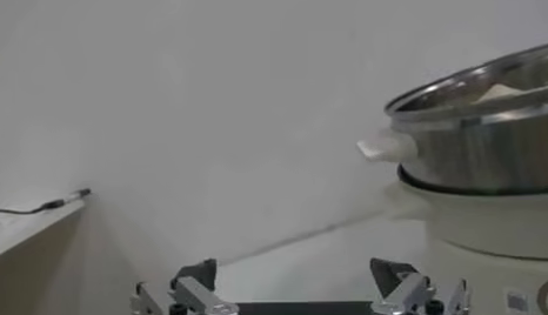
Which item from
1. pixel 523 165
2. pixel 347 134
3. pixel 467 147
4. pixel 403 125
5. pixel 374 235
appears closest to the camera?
pixel 523 165

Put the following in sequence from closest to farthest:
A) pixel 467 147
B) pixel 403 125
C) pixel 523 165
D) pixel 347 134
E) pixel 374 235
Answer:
pixel 523 165
pixel 467 147
pixel 403 125
pixel 374 235
pixel 347 134

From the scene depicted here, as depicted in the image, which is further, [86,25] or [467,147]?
[86,25]

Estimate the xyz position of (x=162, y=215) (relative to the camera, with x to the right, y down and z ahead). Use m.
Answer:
(-0.207, 0.109, 0.717)

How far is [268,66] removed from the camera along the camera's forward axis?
26.48 inches

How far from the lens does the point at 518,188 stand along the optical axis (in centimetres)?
27.3

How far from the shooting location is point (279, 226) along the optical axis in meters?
0.72

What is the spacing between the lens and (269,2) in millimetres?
656

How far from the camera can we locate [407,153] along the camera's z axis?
344mm

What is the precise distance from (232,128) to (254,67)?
113mm

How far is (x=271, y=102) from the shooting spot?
68.3 centimetres

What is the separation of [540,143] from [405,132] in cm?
11.3

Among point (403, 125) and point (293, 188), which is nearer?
point (403, 125)

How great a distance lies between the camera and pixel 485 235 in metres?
0.31

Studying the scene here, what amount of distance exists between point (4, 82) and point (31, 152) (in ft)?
0.42

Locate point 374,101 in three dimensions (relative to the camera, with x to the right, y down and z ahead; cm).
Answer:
(17.6, -9.7, 68.2)

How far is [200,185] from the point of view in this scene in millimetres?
708

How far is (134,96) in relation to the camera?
26.83 inches

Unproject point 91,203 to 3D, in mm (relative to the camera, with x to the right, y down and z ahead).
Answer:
(-340, 86, 713)

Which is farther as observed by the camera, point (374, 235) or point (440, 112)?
point (374, 235)

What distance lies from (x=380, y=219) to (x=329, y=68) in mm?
278

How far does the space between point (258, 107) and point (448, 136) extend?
0.42m

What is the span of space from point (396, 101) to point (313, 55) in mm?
258
